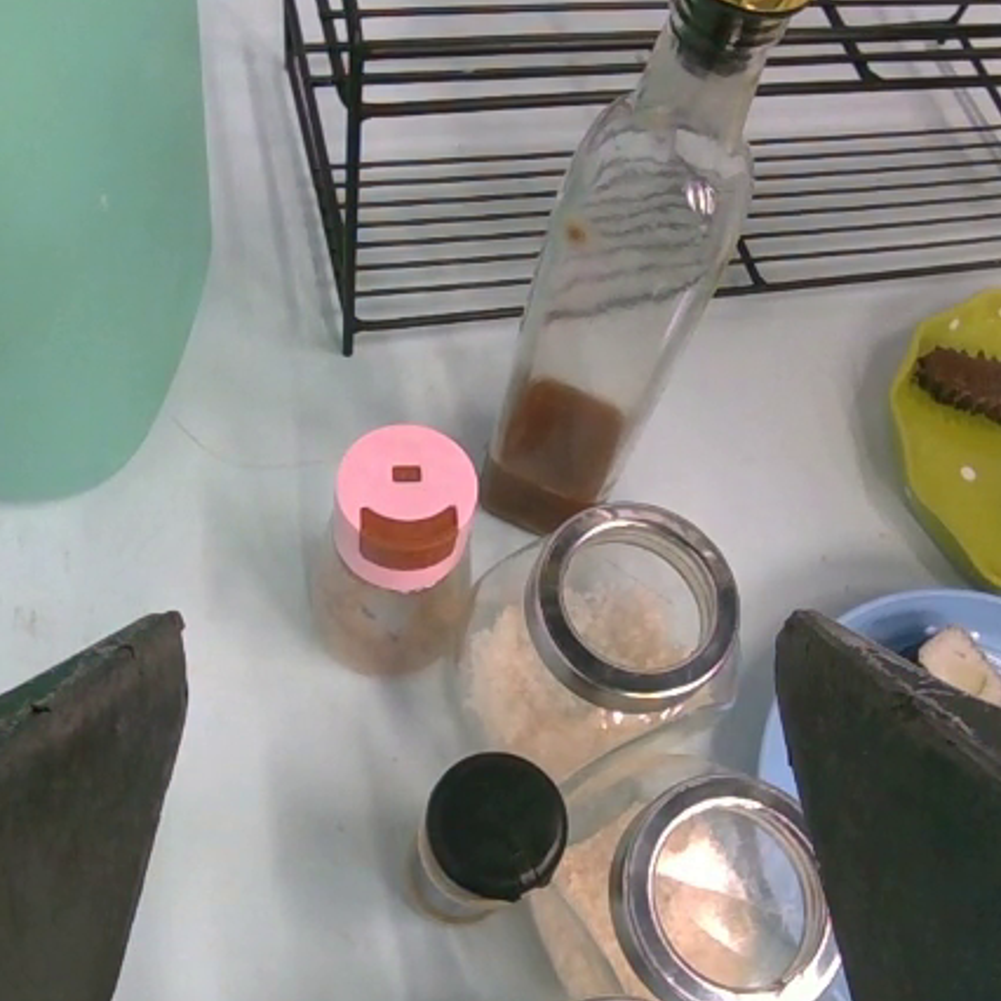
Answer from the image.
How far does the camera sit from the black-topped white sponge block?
I don't see any black-topped white sponge block in this image.
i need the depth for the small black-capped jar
The estimated depth of the small black-capped jar from the camera is 28.6 centimetres.
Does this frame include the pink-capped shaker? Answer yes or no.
yes
